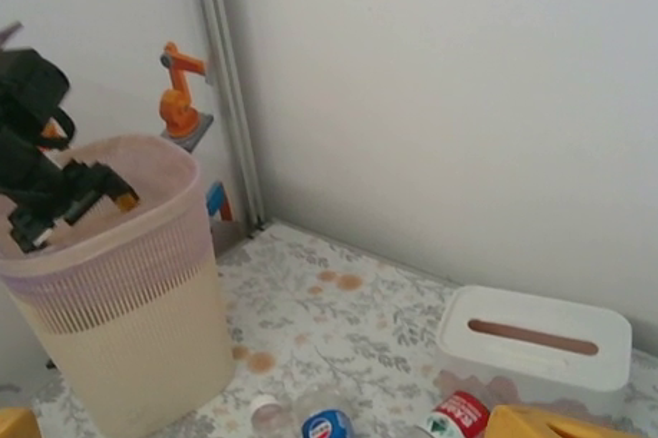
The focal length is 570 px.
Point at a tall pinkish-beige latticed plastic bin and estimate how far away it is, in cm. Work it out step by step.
Position in the image: (119, 299)
Opposite edges: (34, 331), (209, 239)
Size in pixels = √((209 − 34)² + (331 − 239)²) = 198 px
Real size ≈ 21.0 cm
Depth = focal length × real size / size in pixels = 570 × 21.0 / 198 = 60.5 cm
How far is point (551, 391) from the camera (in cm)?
57.3
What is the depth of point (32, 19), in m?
0.736
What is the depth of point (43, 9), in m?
0.741
